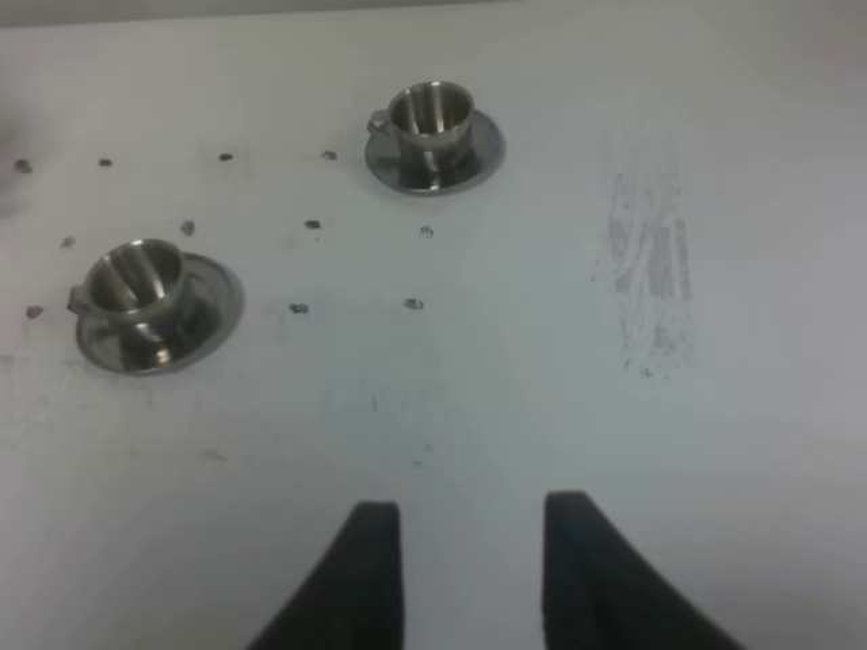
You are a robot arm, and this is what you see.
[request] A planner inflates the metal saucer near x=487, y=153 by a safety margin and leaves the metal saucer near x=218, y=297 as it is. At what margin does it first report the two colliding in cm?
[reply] ~12.1 cm
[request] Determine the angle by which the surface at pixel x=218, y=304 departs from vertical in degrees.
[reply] ~65 degrees
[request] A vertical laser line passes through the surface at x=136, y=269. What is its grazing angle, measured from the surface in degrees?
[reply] ~46 degrees
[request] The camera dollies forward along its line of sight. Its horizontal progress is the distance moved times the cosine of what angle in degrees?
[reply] ~49 degrees
